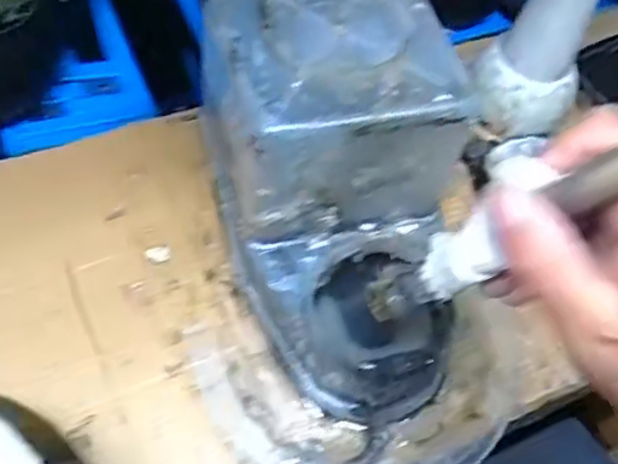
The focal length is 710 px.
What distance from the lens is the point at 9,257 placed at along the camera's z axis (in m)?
0.36

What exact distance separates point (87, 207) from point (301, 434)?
0.538 feet

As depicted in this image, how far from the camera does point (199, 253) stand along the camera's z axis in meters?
0.37

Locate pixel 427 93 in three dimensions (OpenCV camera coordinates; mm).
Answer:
(49, -57, 293)

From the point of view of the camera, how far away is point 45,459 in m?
0.25

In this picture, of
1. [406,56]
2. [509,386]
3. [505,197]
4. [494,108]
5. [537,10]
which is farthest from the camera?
[494,108]

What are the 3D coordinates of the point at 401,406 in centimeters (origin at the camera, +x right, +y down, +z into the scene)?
(4.3, 8.1, 32.4)

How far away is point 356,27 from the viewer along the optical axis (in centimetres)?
31.0

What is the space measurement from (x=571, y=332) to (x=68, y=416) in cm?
22.1

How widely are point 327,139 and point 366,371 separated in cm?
10.0

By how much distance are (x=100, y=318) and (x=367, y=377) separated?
134 millimetres

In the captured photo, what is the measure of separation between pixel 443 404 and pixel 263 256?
0.11 meters

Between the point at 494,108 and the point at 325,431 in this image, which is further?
the point at 494,108

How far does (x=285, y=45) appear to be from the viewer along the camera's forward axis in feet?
0.98

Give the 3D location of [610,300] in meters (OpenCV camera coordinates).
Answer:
(0.093, 0.021, 0.216)

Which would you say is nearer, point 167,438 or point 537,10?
point 167,438

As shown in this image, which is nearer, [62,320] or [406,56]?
[406,56]

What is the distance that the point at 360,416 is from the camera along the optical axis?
0.32 metres

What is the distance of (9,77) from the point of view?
436 mm

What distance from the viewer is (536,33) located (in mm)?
395

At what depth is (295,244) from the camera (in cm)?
33.7

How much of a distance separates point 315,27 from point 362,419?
0.578 ft

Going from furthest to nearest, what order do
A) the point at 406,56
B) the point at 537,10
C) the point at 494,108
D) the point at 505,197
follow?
1. the point at 494,108
2. the point at 537,10
3. the point at 406,56
4. the point at 505,197
